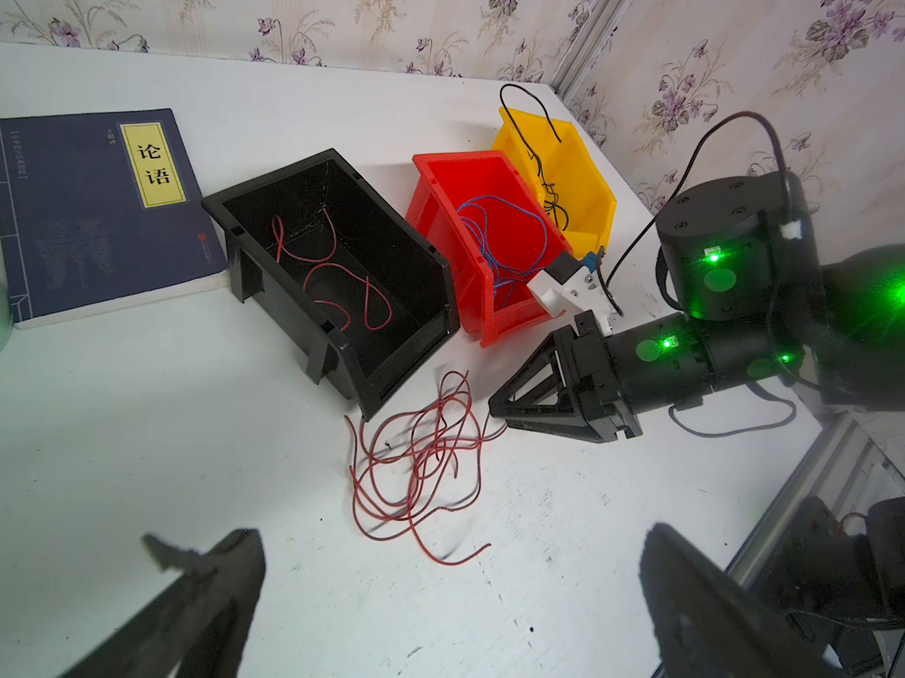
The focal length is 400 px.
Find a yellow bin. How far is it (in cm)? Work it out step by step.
Location: (579, 156)
Edge pixels: (510, 108), (610, 236)
Size in the image = √((610 − 510)² + (236 − 108)²) = 162 px
Real size ≈ 19.7 cm
Depth = focal length × real size ÷ size in the image = 400 × 19.7 ÷ 162 = 48.6 cm
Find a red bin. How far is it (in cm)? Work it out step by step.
Location: (459, 162)
Edge pixels: (447, 153), (535, 323)
Size in the image = √((535 − 447)² + (323 − 153)²) = 191 px
Real size ≈ 18.5 cm
Depth = focal length × real size ÷ size in the image = 400 × 18.5 ÷ 191 = 38.7 cm
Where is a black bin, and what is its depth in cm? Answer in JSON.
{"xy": [270, 181], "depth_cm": 30.2}
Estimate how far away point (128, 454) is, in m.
0.25
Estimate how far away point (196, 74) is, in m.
0.43
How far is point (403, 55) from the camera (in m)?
0.61
